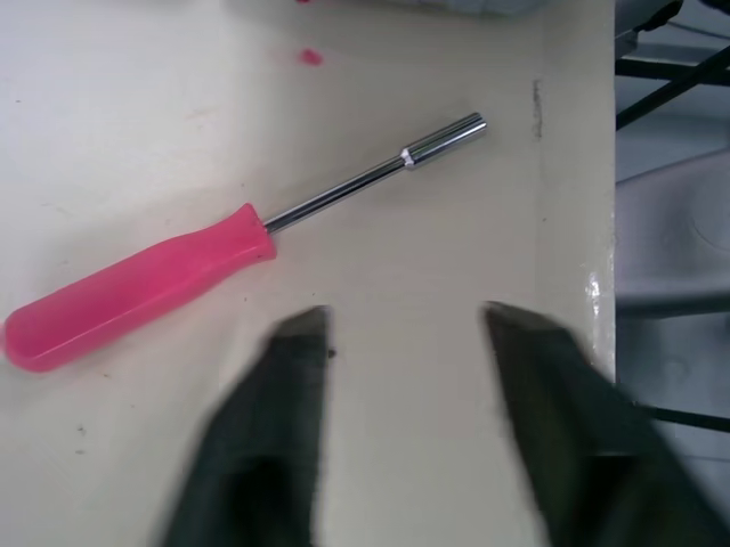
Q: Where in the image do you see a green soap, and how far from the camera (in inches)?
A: There isn't a green soap in this view.
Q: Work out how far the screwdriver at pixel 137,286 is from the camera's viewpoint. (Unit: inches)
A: About 5.3 in.
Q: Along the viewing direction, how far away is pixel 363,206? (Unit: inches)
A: I'd say 6.0 in.
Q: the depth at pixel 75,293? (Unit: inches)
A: 5.3 in from the camera.
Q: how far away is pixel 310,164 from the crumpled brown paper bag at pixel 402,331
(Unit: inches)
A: This image doesn't seem to have a crumpled brown paper bag in it.
